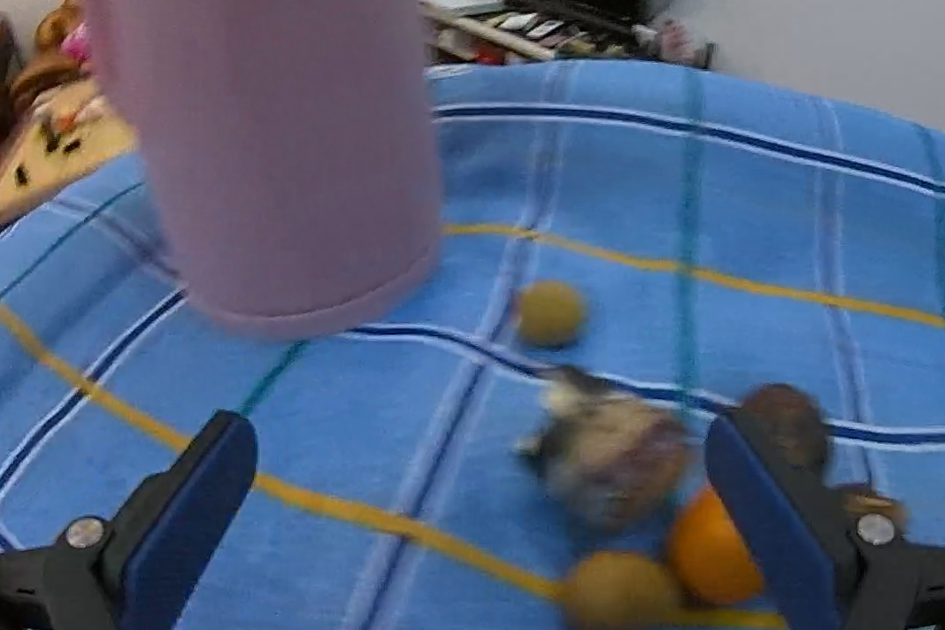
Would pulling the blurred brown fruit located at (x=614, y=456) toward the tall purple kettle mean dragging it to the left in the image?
yes

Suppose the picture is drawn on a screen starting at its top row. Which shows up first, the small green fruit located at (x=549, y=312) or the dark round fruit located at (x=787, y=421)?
the small green fruit

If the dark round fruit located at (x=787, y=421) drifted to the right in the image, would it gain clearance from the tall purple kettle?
yes

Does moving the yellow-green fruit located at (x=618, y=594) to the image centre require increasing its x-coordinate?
no

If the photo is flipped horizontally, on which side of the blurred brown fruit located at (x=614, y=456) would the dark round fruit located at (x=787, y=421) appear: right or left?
left

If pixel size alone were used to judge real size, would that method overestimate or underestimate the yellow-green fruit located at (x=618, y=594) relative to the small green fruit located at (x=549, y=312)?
overestimate

